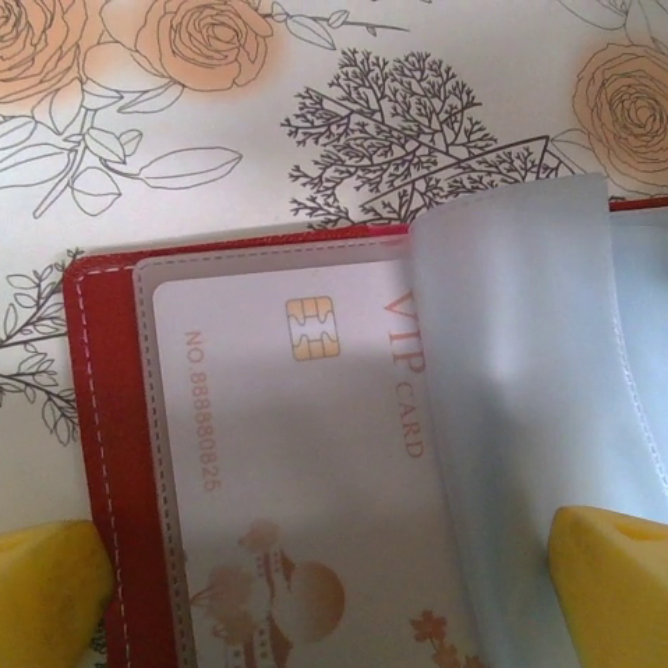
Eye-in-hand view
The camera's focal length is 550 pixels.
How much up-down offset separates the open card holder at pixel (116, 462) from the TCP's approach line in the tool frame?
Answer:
up 0.4 inches
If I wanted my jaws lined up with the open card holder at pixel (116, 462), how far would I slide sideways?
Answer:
left 1.4 inches
